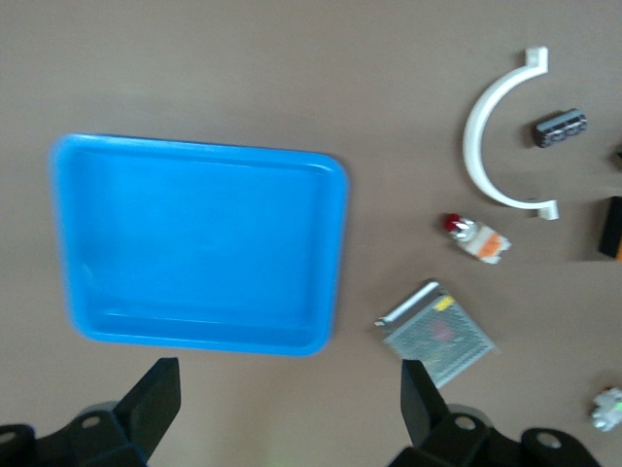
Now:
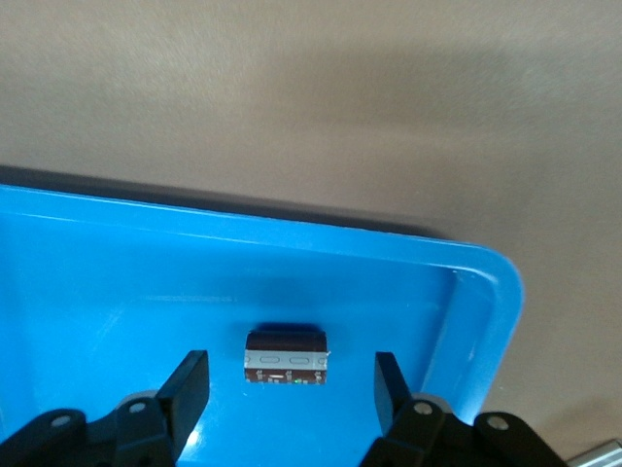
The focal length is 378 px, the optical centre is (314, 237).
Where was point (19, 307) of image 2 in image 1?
[111, 209]
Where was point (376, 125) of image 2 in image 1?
[274, 109]
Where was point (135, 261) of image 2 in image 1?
[168, 180]
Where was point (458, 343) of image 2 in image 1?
[325, 213]
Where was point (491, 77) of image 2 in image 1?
[319, 86]
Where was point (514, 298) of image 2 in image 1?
[339, 180]
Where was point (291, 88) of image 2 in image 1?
[235, 95]
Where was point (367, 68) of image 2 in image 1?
[267, 86]
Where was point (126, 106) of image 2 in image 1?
[166, 107]
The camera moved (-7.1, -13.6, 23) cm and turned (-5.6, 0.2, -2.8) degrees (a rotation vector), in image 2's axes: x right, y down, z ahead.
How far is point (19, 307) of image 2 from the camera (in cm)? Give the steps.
Match in image 1: (111, 209)
Lens distortion: small
Corrected for the turn = (111, 209) rotated by (5.6, -0.2, 2.8) degrees = (109, 161)
Parallax in y = 161 - 307 = -146 px
Pixels from centre = 161 - 237 = -76 px
Depth = (focal length × move down - pixels from centre × move ahead) / parallax = (378 × (-13.6) - (-76) × 23) / (-146) = (-5140.8 - (-1748)) / (-146) = -3392.8 / (-146) = 23.2 cm
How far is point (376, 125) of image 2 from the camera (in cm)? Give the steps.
Match in image 1: (274, 109)
Lens distortion: small
Corrected for the turn = (274, 109) rotated by (5.6, -0.2, 2.8) degrees = (279, 64)
Parallax in x = 279 - 376 = -97 px
Pixels from centre = 279 - 314 = -35 px
Depth = (focal length × move right - pixels from centre × move ahead) / parallax = (378 × (-7.1) - (-35) × 23) / (-97) = (-2683.8 - (-805)) / (-97) = -1878.8 / (-97) = 19.4 cm
